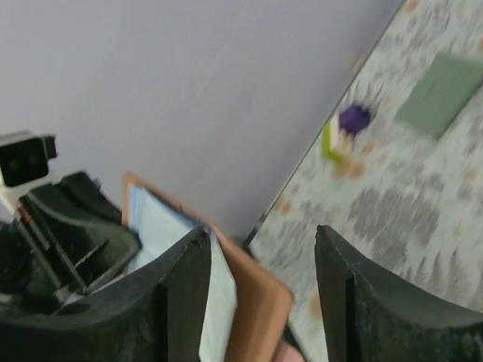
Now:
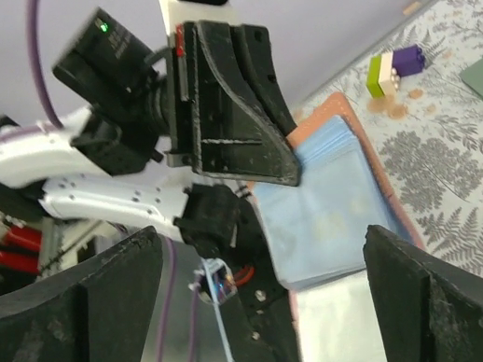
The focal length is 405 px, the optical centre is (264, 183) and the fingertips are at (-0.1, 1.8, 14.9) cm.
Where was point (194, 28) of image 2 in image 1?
[27, 198]
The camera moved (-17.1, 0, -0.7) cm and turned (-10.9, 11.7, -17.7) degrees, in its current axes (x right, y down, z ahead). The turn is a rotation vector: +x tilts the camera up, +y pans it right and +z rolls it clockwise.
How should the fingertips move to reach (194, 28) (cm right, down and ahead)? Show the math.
Same point in image 1: (27, 198)
Lens distortion: small
With the camera's turn undone = (27, 198) rotated by (10.9, -11.7, 17.7) degrees = (-89, 15)
Disparity in x = -89 − 194 = -283 px
Pixels from centre = -89 − 264 = -353 px
Depth = (focal length × move right − pixels from centre × move ahead) ÷ disparity = (405 × (-17.1) − (-353) × (-0.7)) ÷ (-283) = (-6925.5 − 247.1) ÷ (-283) = -7172.6 ÷ (-283) = 25.3 cm
Right of the camera = (x − centre x) × depth ÷ focal length = (194 − 264) × 25.3 ÷ 405 = -4.4 cm
Down from the camera = (y − centre y) × depth ÷ focal length = (28 − 183) × 25.3 ÷ 405 = -9.7 cm
Offset = (right, down, depth) − fingertips = (-4.4, -9.7, 25.3) − (-0.1, 1.8, 14.9) = (-4.3, -11.5, 10.4) cm
Between the fingers? no
